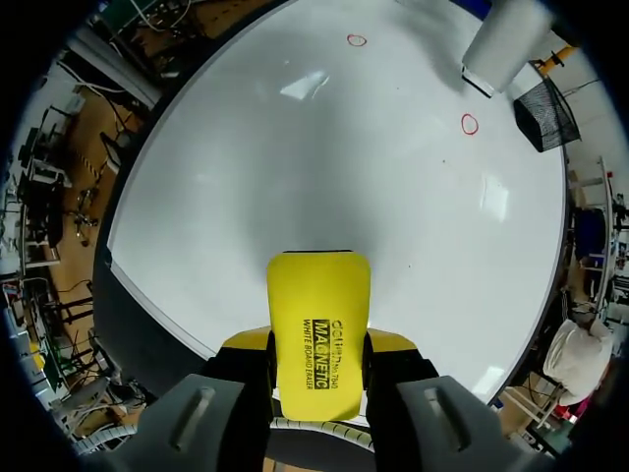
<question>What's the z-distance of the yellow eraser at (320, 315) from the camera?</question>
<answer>approximately 0.090m</answer>
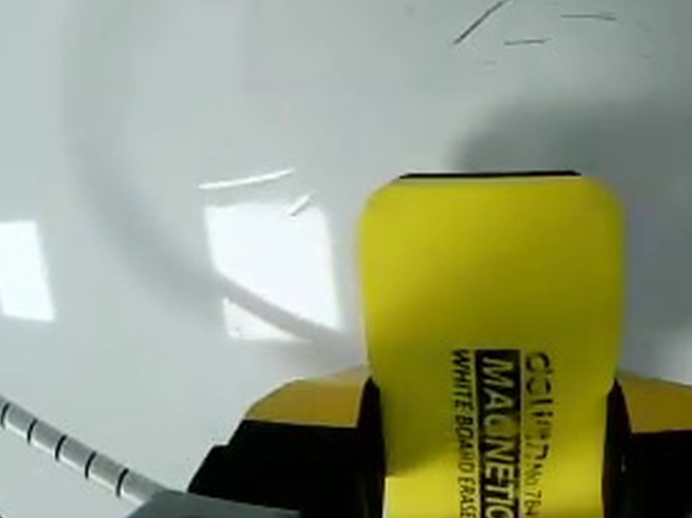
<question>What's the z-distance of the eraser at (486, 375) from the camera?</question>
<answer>approximately 0.089m</answer>
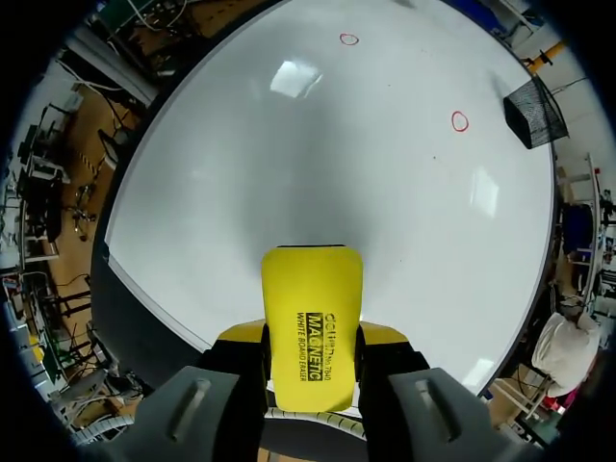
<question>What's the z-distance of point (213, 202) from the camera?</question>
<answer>approximately 0.158m</answer>
